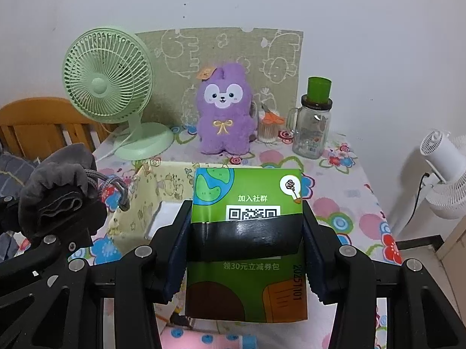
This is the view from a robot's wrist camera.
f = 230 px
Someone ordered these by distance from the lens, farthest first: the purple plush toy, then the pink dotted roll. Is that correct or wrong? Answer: Correct
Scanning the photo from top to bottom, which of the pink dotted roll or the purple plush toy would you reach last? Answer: The pink dotted roll
